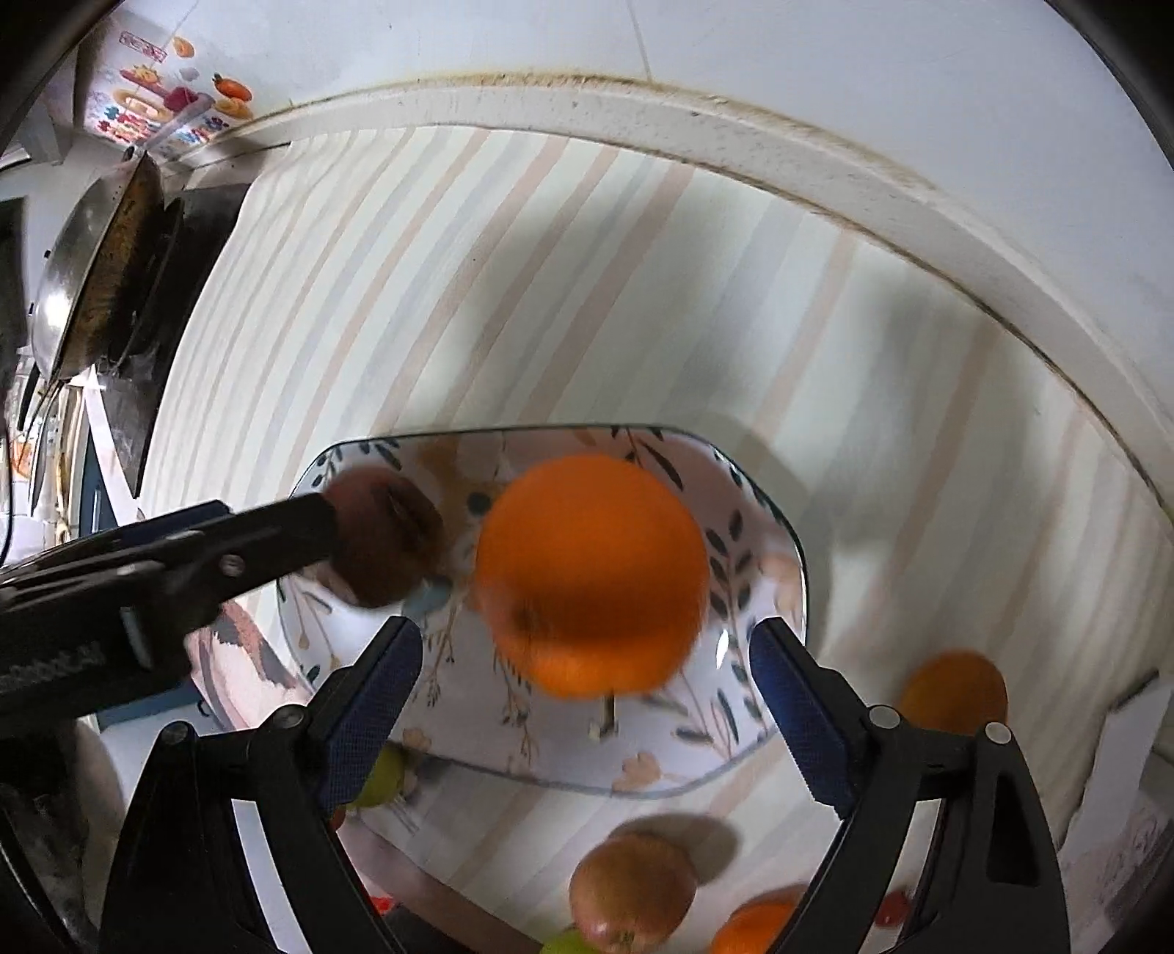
Q1. Rotating the picture 90 degrees counterclockwise, which would sit farther left, the pale red apple or the big orange near (594, 573)?
A1. the big orange

Q2. To slide the floral plate near (771, 573) to the horizontal centre of the photo, which way should it move, left or right?
A2. left

Q3. To move the floral plate near (771, 573) toward the frame edge it is already nearest, should the wrist yaw left or right?
A3. left

